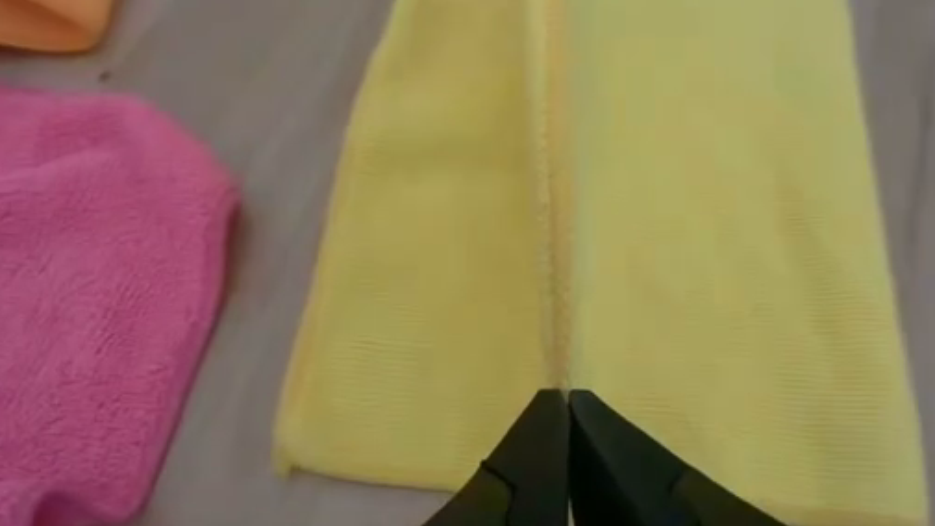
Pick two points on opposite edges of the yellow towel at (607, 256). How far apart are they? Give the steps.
Actual size: about 20.7 cm
Edge pixels: (321, 256), (884, 256)
Apparent size = 884 - 321 = 563 px
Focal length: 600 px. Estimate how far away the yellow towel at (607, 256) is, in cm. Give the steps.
Distance from the camera = focal length * actual size / apparent size = 600 * 20.7 / 563 = 22.1 cm
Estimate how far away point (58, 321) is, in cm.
18.5
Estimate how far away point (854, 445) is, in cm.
19.3
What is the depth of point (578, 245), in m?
0.22
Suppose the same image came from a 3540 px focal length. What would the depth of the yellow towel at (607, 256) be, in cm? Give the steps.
Distance from the camera = focal length * actual size / apparent size = 3540 * 20.7 / 563 = 130.2 cm
